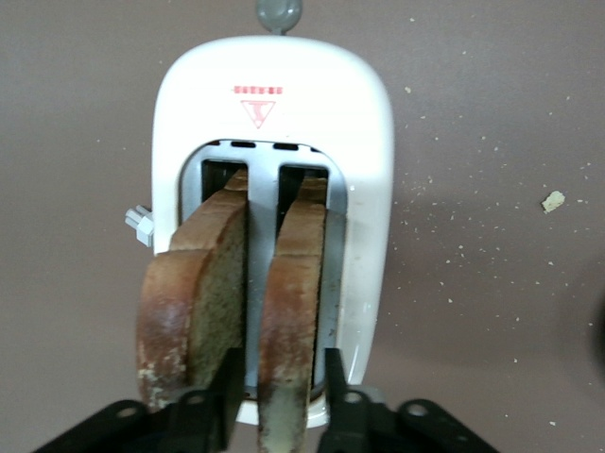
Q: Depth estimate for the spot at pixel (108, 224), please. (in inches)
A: I'd estimate 15.1 inches.
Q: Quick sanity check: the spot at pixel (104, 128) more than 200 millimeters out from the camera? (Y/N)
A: Y
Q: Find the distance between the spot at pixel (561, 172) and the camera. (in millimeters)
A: It's 309 millimeters away.
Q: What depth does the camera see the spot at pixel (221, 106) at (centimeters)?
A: Around 17.7 centimeters.
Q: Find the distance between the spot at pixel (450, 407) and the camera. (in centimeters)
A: About 37.7 centimeters.
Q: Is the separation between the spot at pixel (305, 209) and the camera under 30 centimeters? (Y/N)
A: Y
